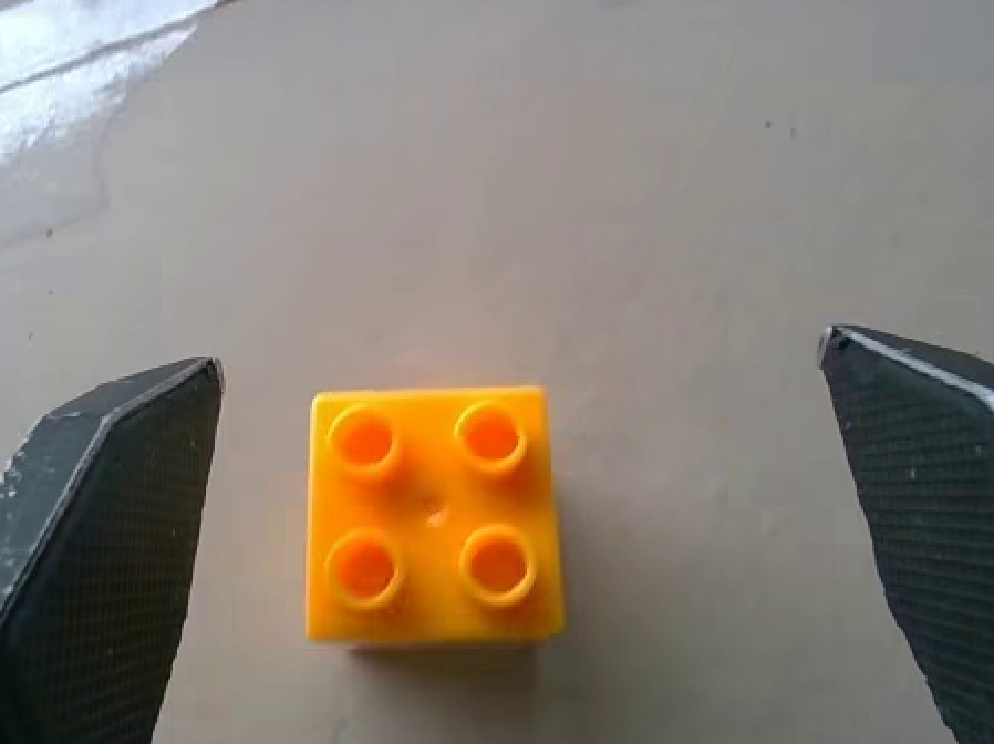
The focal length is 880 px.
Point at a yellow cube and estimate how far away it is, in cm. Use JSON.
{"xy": [432, 519], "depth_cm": 11.4}
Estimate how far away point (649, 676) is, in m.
0.13
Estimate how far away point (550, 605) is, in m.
0.11
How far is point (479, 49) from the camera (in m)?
0.19
